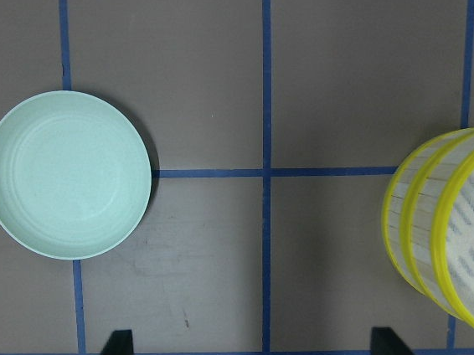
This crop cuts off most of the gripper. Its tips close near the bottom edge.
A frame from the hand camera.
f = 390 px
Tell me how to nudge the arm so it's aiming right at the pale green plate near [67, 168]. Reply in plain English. Lining up the fingers on the pale green plate means moving them 20.1 centimeters left and 6.1 centimeters up.
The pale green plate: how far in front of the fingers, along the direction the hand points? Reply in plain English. The forward offset of the pale green plate from the gripper's fingertips along the gripper's axis is 32.8 centimeters.
